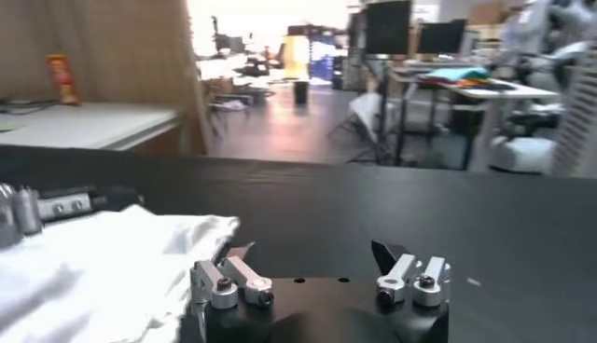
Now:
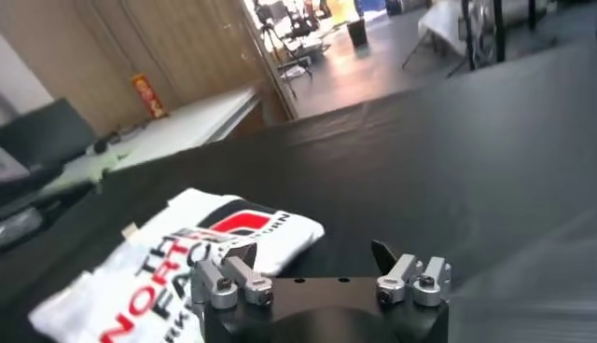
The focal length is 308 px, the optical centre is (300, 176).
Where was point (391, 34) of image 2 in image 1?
[328, 104]
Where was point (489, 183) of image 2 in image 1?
[297, 248]
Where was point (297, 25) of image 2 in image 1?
[251, 64]
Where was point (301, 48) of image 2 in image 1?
[247, 86]
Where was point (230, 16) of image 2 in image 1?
[178, 39]
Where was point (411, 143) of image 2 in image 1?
[268, 203]
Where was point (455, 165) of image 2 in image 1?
[285, 229]
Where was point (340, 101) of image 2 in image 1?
[267, 146]
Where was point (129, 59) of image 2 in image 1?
[55, 34]
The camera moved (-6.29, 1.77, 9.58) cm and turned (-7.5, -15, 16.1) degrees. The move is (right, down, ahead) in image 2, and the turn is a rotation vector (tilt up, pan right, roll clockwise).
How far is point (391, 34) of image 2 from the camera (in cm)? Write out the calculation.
Same point in image 1: (328, 104)
Lens distortion: small
With the camera's turn undone = (328, 104) rotated by (7.5, 15, -16.1) degrees = (385, 38)
Disparity in x = 385 − 391 = -6 px, too small to triangulate
Depth by eye ≈ 456.1 cm
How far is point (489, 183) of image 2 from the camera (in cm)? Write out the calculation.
Same point in image 1: (297, 248)
Lens distortion: small
With the camera's turn undone = (297, 248) rotated by (7.5, 15, -16.1) degrees = (393, 195)
Disparity in x = 393 − 489 = -96 px
Pixels from centre = 393 − 300 = 93 px
Depth = (focal length × move right − pixels from centre × move ahead) ÷ disparity = (308 × (-6.29) − 93 × 9.58) ÷ (-96) = (-1937.32 − 890.94) ÷ (-96) = -2828.26 ÷ (-96) = 29.5 cm
